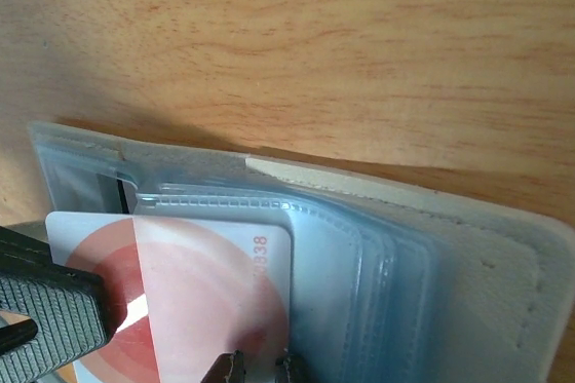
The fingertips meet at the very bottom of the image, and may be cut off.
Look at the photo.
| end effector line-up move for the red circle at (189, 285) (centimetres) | 2 left; 2 up |
